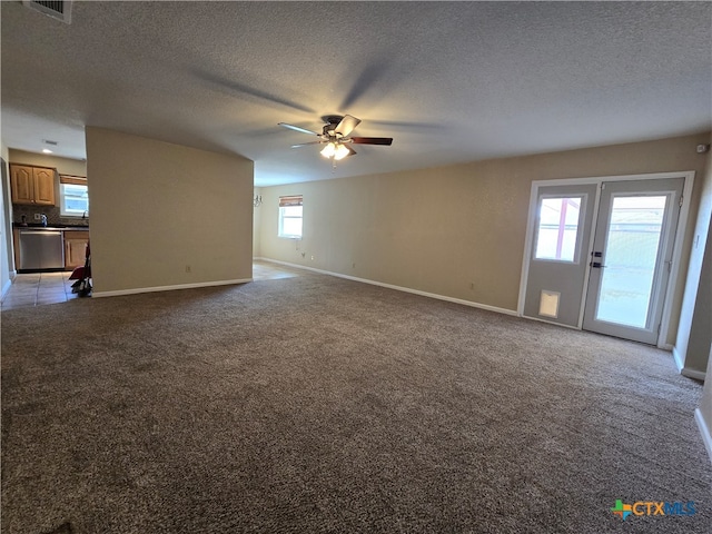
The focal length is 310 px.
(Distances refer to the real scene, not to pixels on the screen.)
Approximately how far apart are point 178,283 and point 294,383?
405 centimetres

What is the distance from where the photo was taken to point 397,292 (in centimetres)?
618

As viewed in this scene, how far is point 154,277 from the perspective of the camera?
203 inches

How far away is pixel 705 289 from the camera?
2857 mm

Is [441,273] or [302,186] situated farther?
[302,186]

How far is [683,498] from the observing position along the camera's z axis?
1.53m

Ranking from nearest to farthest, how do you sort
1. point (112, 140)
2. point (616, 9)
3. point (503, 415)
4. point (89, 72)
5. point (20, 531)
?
point (20, 531)
point (616, 9)
point (503, 415)
point (89, 72)
point (112, 140)

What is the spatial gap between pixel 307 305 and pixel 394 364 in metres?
2.22

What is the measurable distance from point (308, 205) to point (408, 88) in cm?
587

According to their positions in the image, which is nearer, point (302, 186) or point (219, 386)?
point (219, 386)

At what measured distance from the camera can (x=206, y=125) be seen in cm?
392

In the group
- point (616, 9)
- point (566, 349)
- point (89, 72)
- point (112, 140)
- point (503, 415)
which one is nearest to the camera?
point (616, 9)

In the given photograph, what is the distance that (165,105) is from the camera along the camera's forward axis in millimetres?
3309

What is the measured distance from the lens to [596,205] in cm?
402

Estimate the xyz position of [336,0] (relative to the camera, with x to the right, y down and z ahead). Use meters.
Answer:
(-0.11, -1.45, 1.69)

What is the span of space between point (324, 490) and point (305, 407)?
69cm

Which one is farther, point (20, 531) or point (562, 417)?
point (562, 417)

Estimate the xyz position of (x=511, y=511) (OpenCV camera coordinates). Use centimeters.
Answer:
(70, 110, 140)

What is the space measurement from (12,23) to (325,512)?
11.3 feet

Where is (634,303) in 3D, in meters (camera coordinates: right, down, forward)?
(3.43, 0.44, 3.83)

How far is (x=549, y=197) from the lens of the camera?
4.43 meters

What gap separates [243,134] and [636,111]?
437 centimetres

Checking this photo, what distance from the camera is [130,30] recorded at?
204 cm
